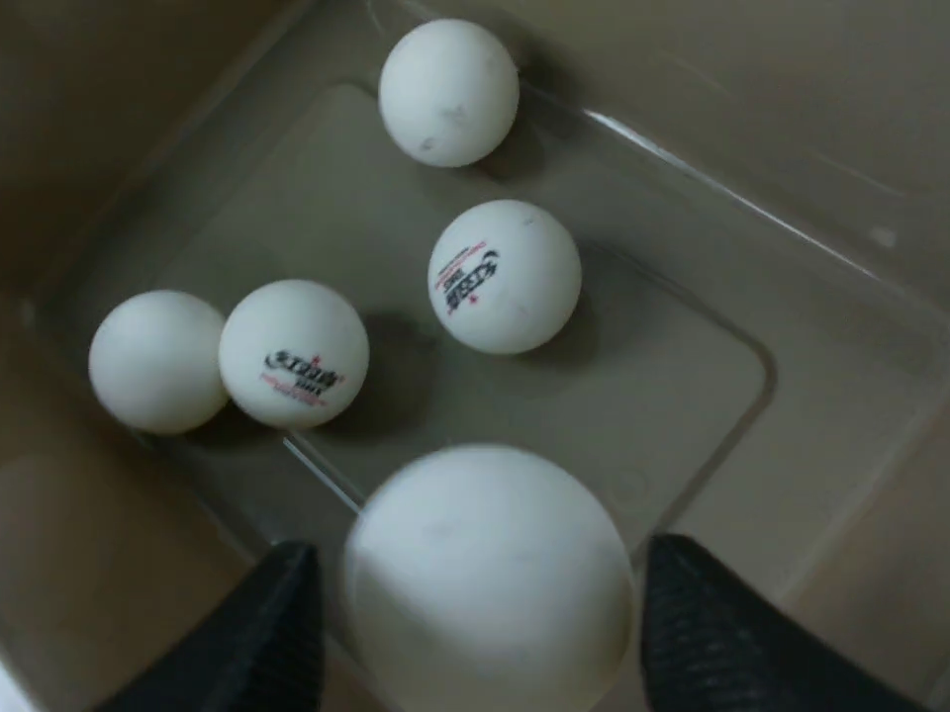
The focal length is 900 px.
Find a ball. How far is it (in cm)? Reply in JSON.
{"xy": [449, 72], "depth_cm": 24.4}
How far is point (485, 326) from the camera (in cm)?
22.1
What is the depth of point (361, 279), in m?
0.27
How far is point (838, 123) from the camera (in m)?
0.21
